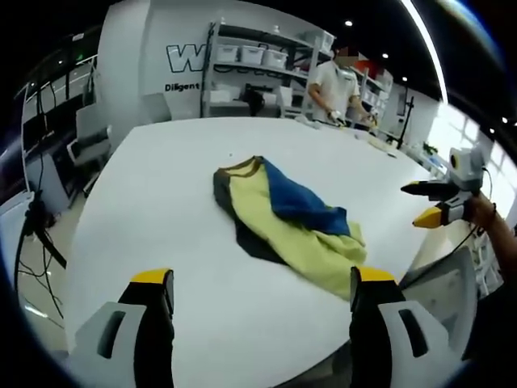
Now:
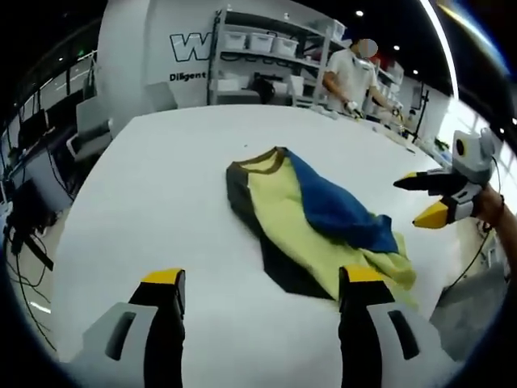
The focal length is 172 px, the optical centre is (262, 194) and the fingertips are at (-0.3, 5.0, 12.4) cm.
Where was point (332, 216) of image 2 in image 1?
[293, 207]
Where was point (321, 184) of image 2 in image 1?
[287, 184]
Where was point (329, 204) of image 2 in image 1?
[291, 198]
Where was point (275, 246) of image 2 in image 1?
[247, 228]
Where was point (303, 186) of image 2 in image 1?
[272, 186]
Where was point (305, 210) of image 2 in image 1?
[272, 203]
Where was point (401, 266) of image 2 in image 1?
[350, 245]
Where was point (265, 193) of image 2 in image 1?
[242, 191]
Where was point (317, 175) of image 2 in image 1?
[285, 178]
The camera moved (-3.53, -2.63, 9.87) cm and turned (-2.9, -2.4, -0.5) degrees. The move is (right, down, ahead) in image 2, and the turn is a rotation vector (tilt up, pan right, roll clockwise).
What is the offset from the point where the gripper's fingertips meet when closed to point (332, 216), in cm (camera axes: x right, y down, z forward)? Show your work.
In image 1: (293, 207)
Lens distortion: too large to triangulate
Depth: about 27.4 cm
Right of the camera: about 11.9 cm
Down from the camera: about 3.7 cm
From the fingertips = (right, down, depth) - fingertips = (11.9, 3.7, 27.4) - (-0.3, 5.0, 12.4) = (12.2, -1.3, 15.0) cm
If I closed now, would that point be between the fingertips? no
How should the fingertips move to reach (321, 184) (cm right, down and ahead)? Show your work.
In image 1: (287, 184)
Lens distortion: too large to triangulate
Depth: about 31.5 cm
Right of the camera: about 11.4 cm
Down from the camera: about -1.8 cm
From the fingertips = (right, down, depth) - fingertips = (11.4, -1.8, 31.5) - (-0.3, 5.0, 12.4) = (11.7, -6.8, 19.1) cm
If I closed now, would that point be between the fingertips? no
